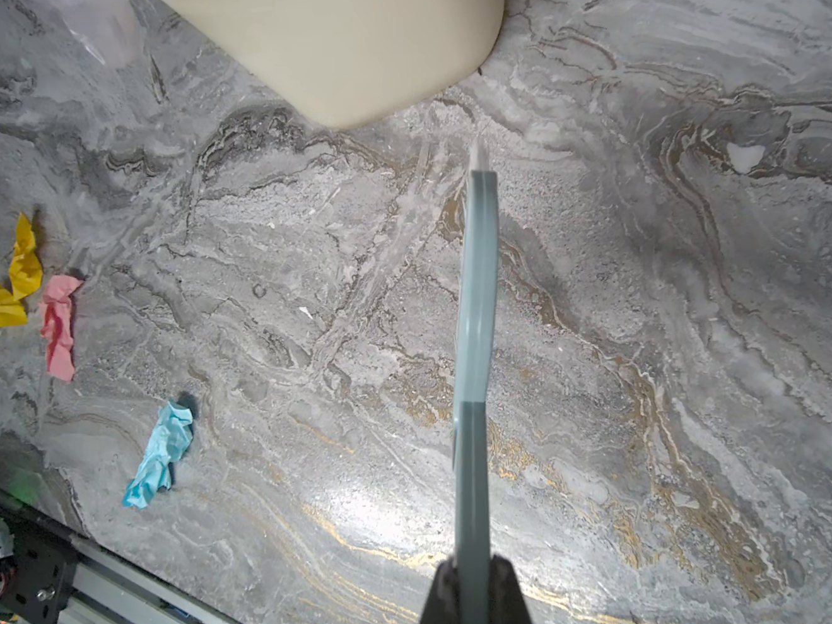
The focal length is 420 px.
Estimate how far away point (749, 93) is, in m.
0.268
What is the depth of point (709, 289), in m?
0.266
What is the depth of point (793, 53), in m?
0.263
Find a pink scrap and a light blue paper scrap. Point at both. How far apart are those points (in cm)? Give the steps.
Pink scrap: at (54, 306), depth ≈ 41.8 cm
Light blue paper scrap: at (172, 432), depth ≈ 36.0 cm
Difference in the image plane ≈ 19.0 cm
Depth difference = 41.8 - 36.0 = 5.8 cm
Straight-line distance = √(difference in the image plane² + depth difference²) = √(19.0² + 5.8²) = 19.9 cm
